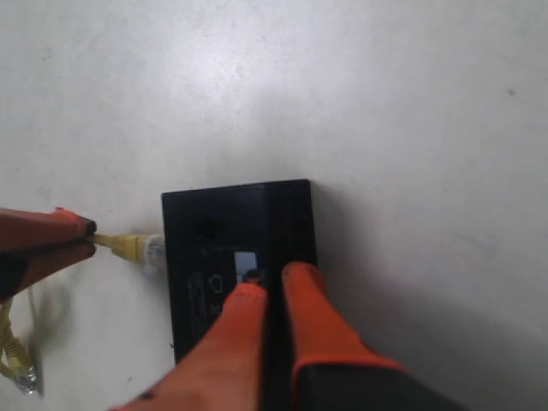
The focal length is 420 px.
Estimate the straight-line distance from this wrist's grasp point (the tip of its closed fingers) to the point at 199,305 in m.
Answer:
0.03

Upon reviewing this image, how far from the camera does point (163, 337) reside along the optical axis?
0.655 feet

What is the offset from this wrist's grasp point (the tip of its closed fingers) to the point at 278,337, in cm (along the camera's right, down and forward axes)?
(0.0, 0.5, -1.0)

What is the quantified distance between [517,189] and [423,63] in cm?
4.0

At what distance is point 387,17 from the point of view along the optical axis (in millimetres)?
119

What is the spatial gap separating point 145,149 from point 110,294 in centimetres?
8.5

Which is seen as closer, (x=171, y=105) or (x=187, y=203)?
(x=187, y=203)

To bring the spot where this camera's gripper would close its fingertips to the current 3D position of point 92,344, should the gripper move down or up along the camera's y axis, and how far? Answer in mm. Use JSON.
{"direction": "down", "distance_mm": 57}

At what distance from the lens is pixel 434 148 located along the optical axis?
11.2 cm

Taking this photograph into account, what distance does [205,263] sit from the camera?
5.06 inches

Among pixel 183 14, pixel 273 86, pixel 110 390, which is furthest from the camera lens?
pixel 110 390

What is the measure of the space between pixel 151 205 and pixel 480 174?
0.472ft

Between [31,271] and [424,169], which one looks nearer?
[424,169]

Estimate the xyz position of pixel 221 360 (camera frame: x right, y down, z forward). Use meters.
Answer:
(-0.009, 0.030, 0.073)

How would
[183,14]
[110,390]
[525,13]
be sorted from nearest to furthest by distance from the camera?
[525,13] < [183,14] < [110,390]

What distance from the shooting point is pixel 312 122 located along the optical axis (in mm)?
137

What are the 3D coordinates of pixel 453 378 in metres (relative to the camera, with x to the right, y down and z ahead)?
(0.048, 0.051, 0.113)

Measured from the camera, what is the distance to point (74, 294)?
0.26m

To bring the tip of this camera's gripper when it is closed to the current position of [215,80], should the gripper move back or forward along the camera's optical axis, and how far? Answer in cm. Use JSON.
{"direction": "forward", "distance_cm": 4.5}

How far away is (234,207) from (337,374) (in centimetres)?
6.2

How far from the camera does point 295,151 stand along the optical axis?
0.14m

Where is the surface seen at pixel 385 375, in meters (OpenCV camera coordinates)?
(0.018, 0.030, 0.068)

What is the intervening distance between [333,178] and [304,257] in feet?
0.09

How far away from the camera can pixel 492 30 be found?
0.10m

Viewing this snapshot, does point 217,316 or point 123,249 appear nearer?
point 217,316

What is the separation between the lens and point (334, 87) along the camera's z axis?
0.13 m

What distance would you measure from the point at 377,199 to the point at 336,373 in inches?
2.55
